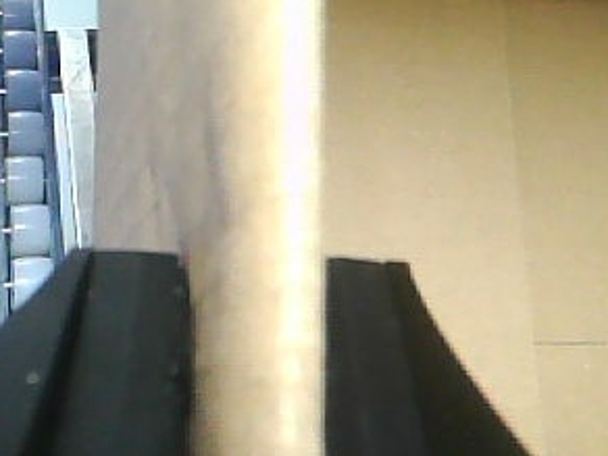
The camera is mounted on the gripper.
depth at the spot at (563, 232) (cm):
37
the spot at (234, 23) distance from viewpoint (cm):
10
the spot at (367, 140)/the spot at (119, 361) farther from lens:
spot at (367, 140)
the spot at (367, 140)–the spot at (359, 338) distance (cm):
25
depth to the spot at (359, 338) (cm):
10
